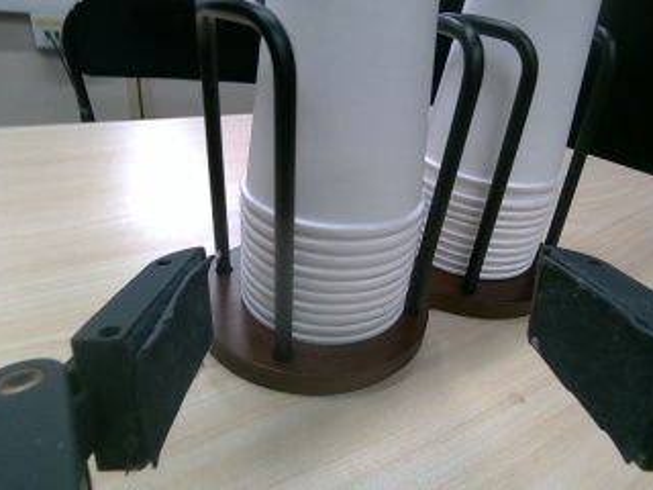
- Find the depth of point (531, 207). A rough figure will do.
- 8 inches
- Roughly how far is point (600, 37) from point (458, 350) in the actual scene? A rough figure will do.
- 6 inches
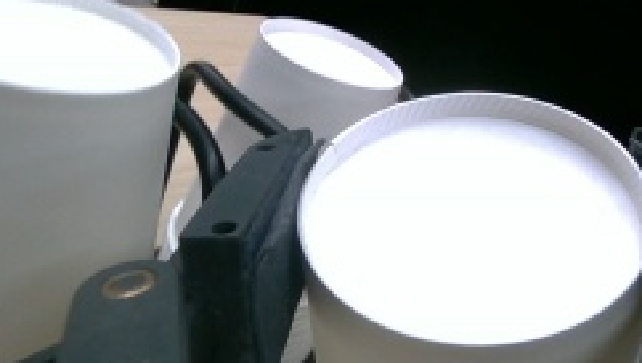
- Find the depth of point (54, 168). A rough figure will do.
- 5 inches
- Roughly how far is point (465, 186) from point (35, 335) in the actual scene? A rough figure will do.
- 4 inches
